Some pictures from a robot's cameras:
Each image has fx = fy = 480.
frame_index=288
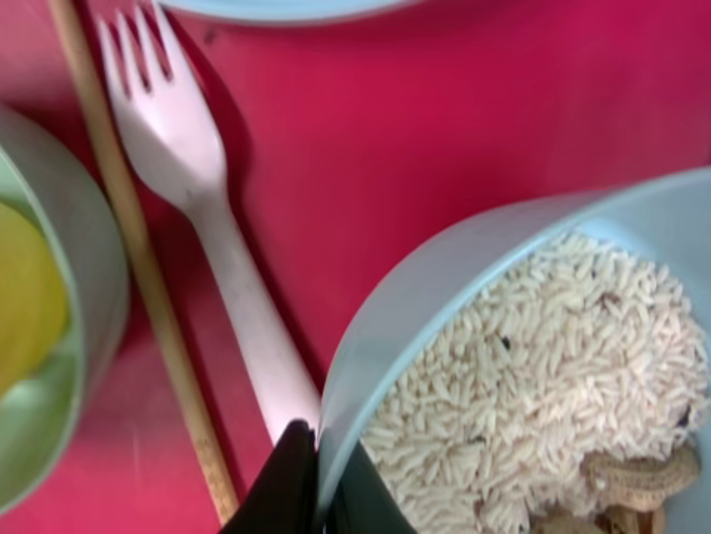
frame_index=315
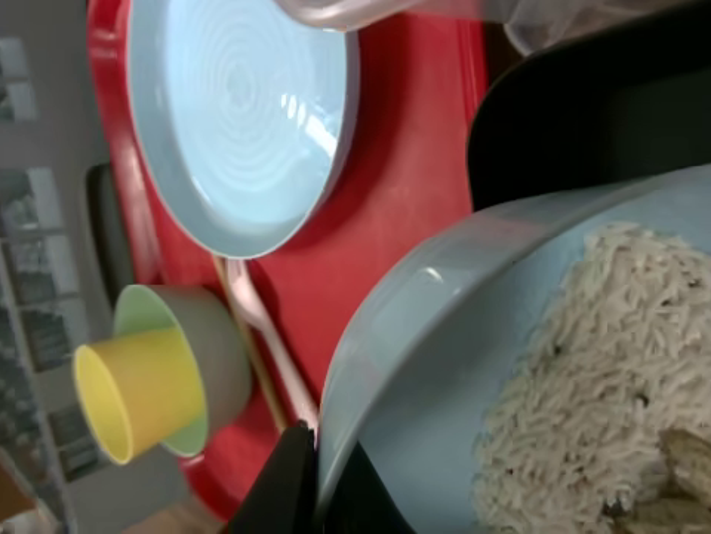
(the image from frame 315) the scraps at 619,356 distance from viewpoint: 0.12 metres
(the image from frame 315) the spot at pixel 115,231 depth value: 0.38 metres
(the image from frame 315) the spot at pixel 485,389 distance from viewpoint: 0.13 metres
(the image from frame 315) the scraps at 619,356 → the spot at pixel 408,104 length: 0.12 metres
